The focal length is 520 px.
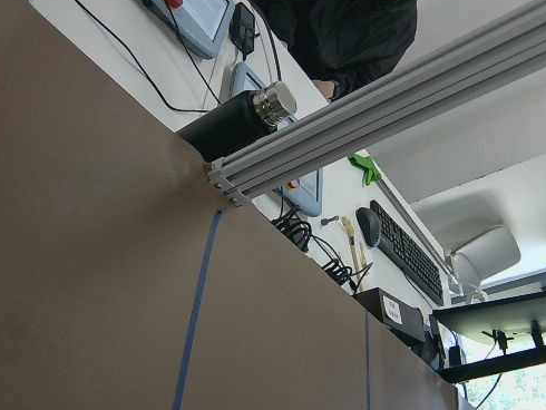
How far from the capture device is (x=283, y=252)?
773mm

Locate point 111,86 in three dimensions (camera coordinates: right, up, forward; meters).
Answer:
(-0.182, 0.134, 0.597)

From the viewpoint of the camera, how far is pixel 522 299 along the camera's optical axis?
1.033 metres

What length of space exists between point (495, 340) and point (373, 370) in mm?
574

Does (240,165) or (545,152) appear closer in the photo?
(240,165)

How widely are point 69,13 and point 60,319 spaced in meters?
0.480

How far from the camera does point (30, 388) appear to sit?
404mm

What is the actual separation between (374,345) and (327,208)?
37.3cm

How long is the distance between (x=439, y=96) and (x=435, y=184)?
2.060 m

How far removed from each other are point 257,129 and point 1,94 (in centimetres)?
30.8

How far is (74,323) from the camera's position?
45.3 cm

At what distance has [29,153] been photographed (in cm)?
47.8

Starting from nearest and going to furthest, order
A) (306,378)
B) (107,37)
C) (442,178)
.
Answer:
(306,378), (107,37), (442,178)

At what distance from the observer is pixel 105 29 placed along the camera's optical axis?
0.789 metres

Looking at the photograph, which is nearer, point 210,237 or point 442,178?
point 210,237

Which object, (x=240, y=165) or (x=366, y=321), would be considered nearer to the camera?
(x=240, y=165)

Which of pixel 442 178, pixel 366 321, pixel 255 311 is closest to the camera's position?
pixel 255 311

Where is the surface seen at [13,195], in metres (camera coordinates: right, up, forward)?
(-0.221, 0.008, 0.451)

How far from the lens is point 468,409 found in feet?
3.932

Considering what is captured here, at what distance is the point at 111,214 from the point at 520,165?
218.2 centimetres

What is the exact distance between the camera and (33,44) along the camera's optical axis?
528mm

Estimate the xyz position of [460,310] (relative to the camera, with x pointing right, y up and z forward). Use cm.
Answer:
(40.5, -22.7, 110.1)

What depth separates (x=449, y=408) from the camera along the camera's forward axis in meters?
1.103
